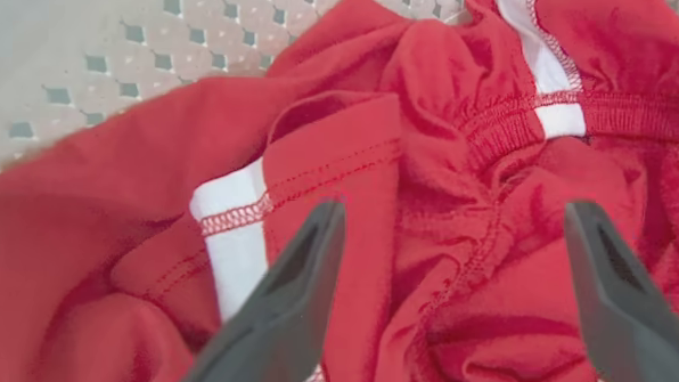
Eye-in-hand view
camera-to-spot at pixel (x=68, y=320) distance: 6 in.
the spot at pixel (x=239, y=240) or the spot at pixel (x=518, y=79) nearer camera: The spot at pixel (x=239, y=240).
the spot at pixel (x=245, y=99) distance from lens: 8 in.
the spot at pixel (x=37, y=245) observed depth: 6 in.
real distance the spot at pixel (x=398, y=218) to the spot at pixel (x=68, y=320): 4 in.
